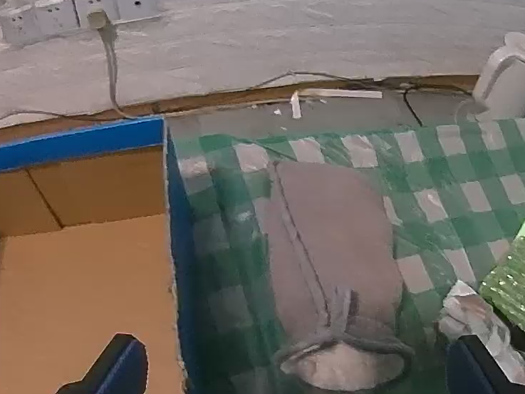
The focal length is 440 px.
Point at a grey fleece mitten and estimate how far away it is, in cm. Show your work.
Location: (334, 274)
Endpoints: (272, 283), (398, 271)
Size in pixels = √((398 − 272)² + (283 − 271)²) = 127 px
Physical size ≈ 9.2 cm
Depth = focal length × physical size ÷ size in pixels = 440 × 9.2 ÷ 127 = 31.9 cm
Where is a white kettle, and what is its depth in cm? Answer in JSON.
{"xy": [512, 75], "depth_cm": 83.9}
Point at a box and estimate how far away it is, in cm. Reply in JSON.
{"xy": [38, 249], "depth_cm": 35.5}
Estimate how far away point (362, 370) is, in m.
0.293
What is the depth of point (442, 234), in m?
0.398
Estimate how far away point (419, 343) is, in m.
0.334
